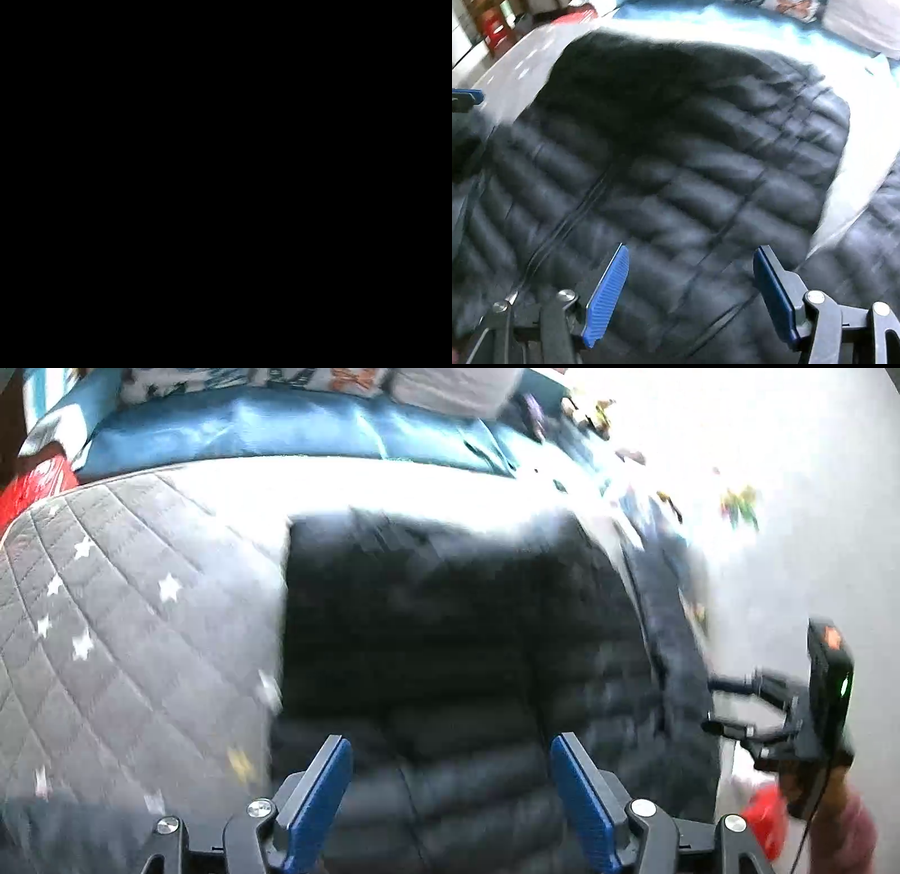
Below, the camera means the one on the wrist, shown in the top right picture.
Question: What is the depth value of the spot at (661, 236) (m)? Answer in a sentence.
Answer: Measured from the camera, the spot at (661, 236) is 0.192 m away.

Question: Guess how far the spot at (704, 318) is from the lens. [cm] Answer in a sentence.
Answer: The spot at (704, 318) has a depth from the camera of 15.8 cm.

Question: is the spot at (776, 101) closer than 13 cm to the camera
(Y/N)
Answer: N

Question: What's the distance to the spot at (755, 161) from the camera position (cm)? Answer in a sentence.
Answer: From where the picture was taken, the spot at (755, 161) is about 20.6 cm away.

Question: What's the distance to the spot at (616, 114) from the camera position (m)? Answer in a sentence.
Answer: In camera coordinates, the spot at (616, 114) has a depth of 0.245 m.

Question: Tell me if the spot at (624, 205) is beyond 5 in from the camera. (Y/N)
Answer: Y

